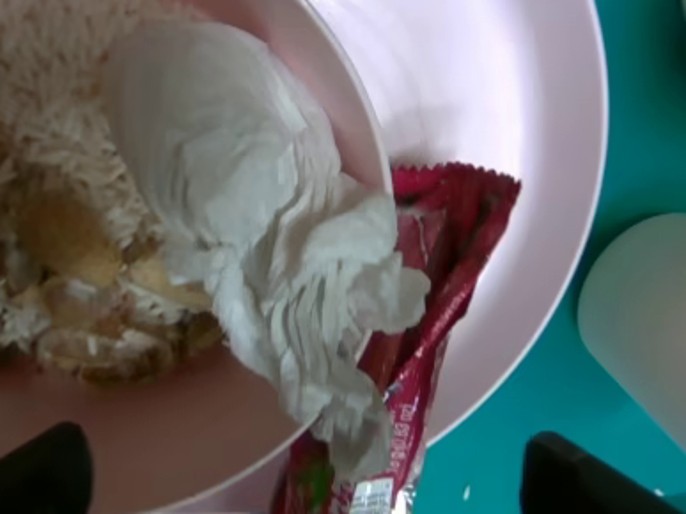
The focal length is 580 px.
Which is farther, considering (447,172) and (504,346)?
(504,346)

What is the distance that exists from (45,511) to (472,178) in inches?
4.23

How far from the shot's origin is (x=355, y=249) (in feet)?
0.324

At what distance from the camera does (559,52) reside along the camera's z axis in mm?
150

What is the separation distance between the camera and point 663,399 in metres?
0.163

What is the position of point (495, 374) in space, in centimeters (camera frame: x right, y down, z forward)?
(4.5, 3.5, 17.5)

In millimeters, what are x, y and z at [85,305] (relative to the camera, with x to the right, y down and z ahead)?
(-56, 11, 121)

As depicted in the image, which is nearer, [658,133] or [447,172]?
[447,172]

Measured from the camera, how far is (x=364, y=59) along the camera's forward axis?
0.481ft

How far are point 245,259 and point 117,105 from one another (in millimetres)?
41

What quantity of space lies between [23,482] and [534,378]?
0.573 ft

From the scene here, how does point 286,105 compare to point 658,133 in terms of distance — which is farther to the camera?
point 658,133

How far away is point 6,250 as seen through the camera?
0.388 feet

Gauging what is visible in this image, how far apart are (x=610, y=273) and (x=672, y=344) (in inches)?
1.33

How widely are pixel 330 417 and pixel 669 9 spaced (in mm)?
156

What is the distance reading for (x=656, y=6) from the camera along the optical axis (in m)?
0.169

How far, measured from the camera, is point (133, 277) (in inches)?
4.81

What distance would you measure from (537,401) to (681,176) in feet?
0.296

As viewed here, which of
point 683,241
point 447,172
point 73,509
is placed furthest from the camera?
point 683,241

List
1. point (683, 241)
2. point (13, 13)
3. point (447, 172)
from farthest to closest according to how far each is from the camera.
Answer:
1. point (683, 241)
2. point (447, 172)
3. point (13, 13)

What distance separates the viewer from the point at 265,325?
9.7 centimetres

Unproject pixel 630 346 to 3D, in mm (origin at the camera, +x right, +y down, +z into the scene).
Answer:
(84, 26, 174)

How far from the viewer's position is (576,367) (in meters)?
0.212
